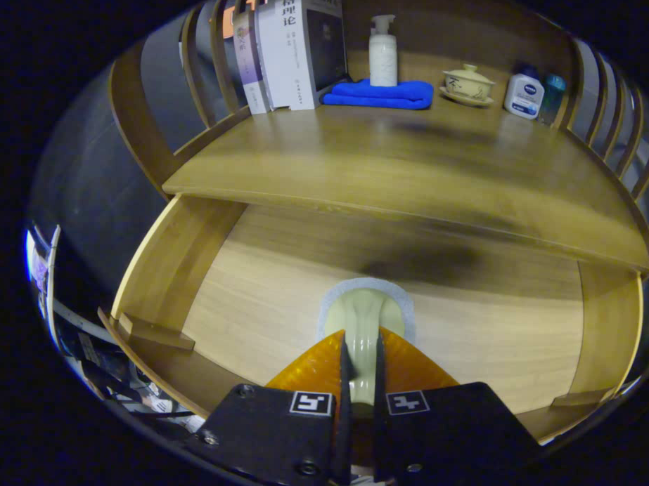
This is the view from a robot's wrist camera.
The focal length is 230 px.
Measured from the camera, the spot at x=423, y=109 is 21.0 cm away.
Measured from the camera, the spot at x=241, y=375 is 17.7 cm away.
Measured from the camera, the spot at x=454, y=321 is 17.2 cm away.
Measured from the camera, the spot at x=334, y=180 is 13.7 cm away.
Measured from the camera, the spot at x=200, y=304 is 23.3 cm away.
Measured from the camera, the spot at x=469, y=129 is 16.9 cm away.
